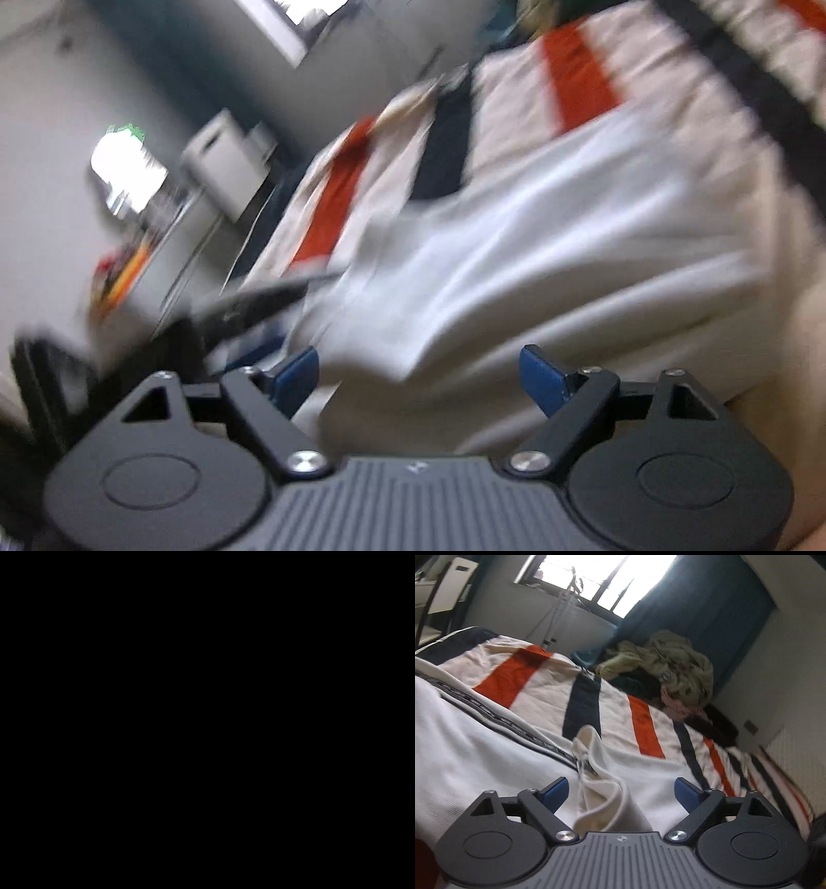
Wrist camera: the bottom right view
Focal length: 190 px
With the black tape at (x=500, y=719) as zero, what's the depth of the spot at (x=645, y=682) in metres? Just the number. Answer: 1.15
What is the Euclidean distance between the black tape at (x=500, y=719) and the spot at (x=748, y=668) in metres? Just the number. Answer: 2.32
The white garment at (x=466, y=760) is less than 0.3 m from camera, true? Answer yes or no. Answer: yes
In the actual world, the spot at (x=696, y=696) is how far from the white garment at (x=466, y=760) in metres? Just the number. Answer: 1.56
How far away from the viewer does the spot at (x=570, y=653) sit in metres? Just the number. Answer: 1.51
Work out which of the spot at (x=543, y=708) and the spot at (x=574, y=585) is closer to the camera. Answer: spot at (x=543, y=708)
Are the camera and the spot at (x=720, y=694) separated by more than 1 m? Answer yes or no. Answer: yes
For the log: distance between the spot at (x=570, y=653) and the spot at (x=645, y=682) in metres? Just the number. Answer: 0.70
